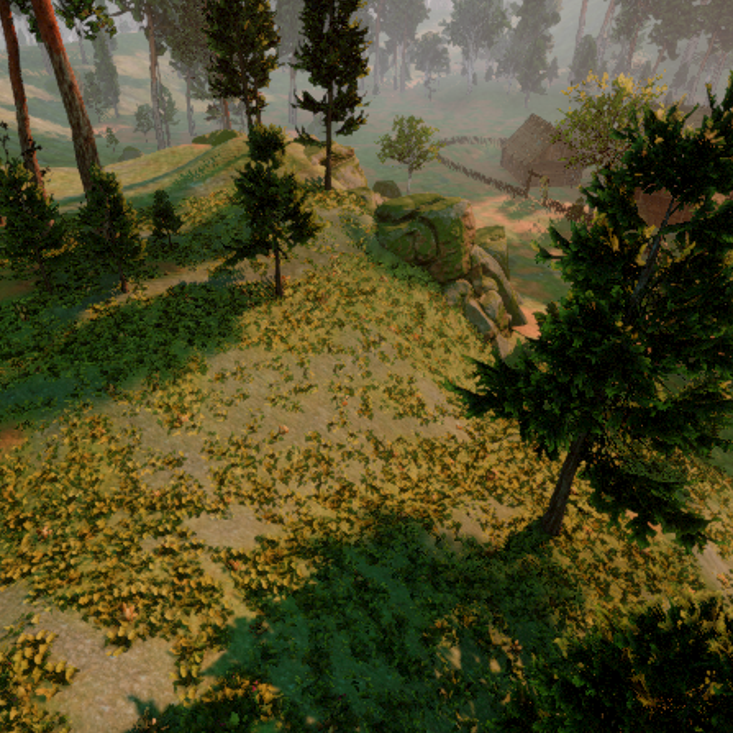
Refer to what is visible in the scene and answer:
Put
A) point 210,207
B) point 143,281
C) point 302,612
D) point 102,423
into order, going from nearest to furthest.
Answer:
point 302,612
point 102,423
point 143,281
point 210,207

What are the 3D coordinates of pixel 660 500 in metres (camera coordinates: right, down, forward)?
(9.06, 4.17, 17.76)

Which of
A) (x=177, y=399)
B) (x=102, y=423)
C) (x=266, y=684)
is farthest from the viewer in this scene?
(x=177, y=399)

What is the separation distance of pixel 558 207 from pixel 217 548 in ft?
215

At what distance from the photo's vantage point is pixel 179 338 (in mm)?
23706

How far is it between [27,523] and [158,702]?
28.9ft

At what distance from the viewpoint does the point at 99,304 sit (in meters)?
24.2

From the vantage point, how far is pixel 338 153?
43136mm

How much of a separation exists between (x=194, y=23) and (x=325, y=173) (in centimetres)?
5291

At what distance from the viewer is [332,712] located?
1266cm

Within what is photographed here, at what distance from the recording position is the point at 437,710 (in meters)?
14.1

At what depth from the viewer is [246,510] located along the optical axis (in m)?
18.9

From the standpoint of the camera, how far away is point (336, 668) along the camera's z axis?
45.5ft

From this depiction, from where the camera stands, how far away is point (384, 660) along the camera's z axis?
1481 centimetres

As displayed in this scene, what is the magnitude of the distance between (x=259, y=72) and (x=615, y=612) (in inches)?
1481

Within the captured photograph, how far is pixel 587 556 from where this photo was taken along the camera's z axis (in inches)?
890

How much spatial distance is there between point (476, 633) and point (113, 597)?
10882mm

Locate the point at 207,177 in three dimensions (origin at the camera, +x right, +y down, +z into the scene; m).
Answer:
(-12.11, -14.29, 38.03)

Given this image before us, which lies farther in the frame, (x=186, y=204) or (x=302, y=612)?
(x=186, y=204)

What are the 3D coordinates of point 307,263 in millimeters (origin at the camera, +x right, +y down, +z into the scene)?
(-3586, -6108, 30395)

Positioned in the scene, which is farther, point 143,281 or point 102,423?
point 143,281

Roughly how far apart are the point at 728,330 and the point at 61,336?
24186 mm

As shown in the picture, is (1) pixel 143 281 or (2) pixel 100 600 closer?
(2) pixel 100 600
